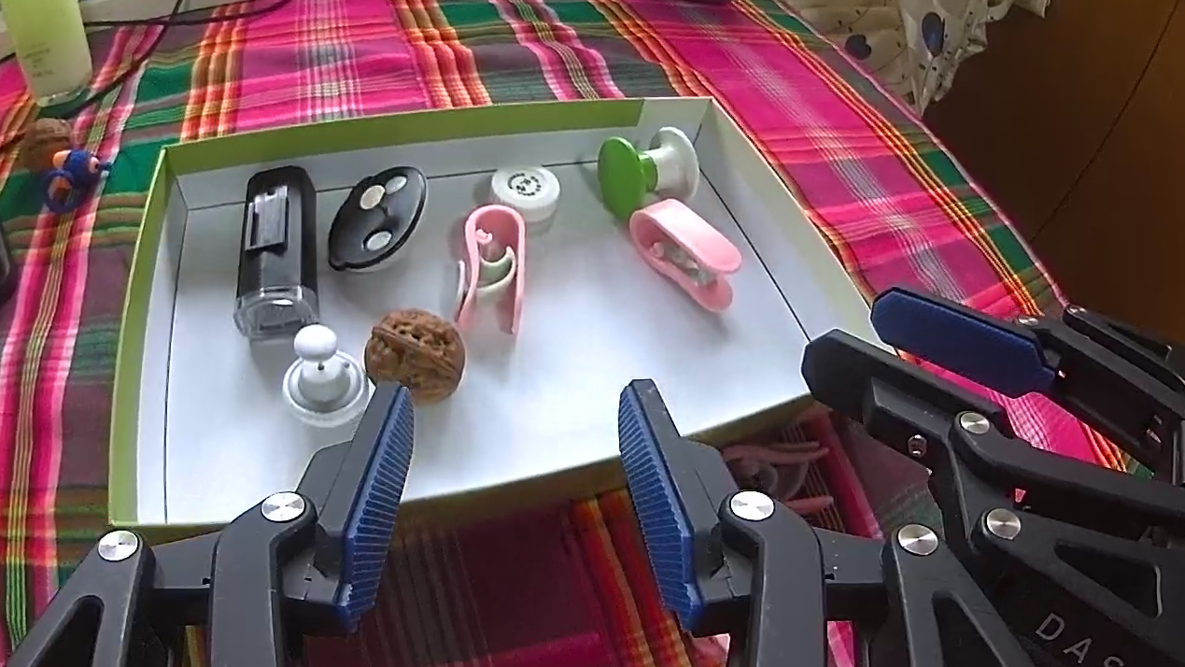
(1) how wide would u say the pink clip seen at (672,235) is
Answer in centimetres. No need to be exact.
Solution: The true width of the pink clip seen at (672,235) is 3 centimeters.
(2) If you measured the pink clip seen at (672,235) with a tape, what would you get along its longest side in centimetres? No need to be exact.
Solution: The object referred to as the pink clip seen at (672,235) is roughly 5 centimeters long.
